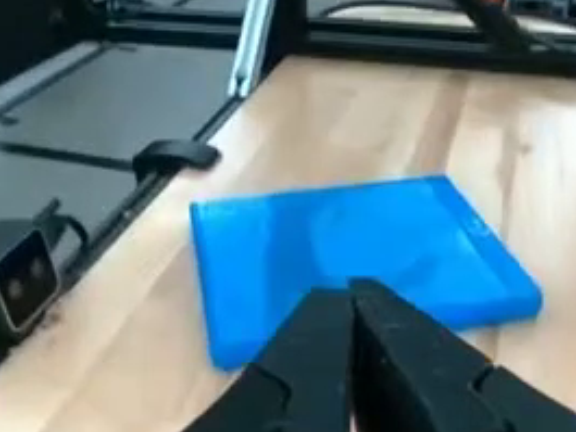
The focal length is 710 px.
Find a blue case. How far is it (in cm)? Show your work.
Position in the image: (398, 233)
Opposite edges: (200, 288), (502, 245)
Size in the image = √((502 - 200)² + (288 - 245)²) = 305 px
Real size ≈ 17.1 cm
Depth = focal length · real size / size in the image = 710 · 17.1 / 305 = 39.8 cm
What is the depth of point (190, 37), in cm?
75.2
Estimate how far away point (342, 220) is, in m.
0.43
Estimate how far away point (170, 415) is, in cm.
31.6
